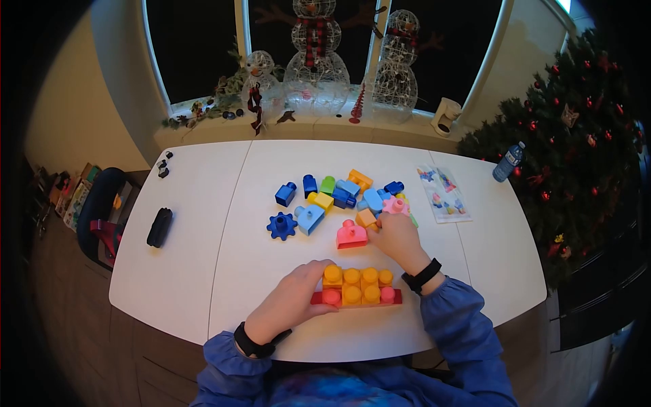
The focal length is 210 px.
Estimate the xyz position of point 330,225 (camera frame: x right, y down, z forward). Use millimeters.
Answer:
(-12, 40, 463)

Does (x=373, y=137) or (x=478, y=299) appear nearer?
(x=478, y=299)

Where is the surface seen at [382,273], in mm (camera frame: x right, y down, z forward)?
(82, 114, 343)

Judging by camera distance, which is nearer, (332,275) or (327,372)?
(332,275)

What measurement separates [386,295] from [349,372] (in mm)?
236

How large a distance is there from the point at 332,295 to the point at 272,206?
0.257m

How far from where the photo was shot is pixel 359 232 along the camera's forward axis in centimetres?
42.7

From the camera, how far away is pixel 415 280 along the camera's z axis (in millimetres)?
326

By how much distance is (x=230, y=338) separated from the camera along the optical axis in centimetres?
26.0

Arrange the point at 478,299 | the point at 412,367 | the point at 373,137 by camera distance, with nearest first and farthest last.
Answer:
the point at 478,299, the point at 412,367, the point at 373,137

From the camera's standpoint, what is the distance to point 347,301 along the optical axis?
31.4 cm

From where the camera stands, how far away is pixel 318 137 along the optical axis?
51.58 inches

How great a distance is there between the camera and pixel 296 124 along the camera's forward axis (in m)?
1.232

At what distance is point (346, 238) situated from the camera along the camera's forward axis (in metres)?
0.419

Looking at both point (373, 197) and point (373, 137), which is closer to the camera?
point (373, 197)

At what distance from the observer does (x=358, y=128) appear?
1.261 meters

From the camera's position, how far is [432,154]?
2.113 ft

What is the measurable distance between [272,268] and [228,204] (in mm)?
204

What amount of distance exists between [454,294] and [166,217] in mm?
653

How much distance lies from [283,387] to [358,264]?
13.15 inches

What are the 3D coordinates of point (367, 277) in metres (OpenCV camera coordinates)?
(0.052, 0.114, 0.323)

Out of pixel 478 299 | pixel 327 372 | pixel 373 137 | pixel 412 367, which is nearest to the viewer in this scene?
pixel 478 299

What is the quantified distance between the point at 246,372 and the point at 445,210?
58.0 centimetres
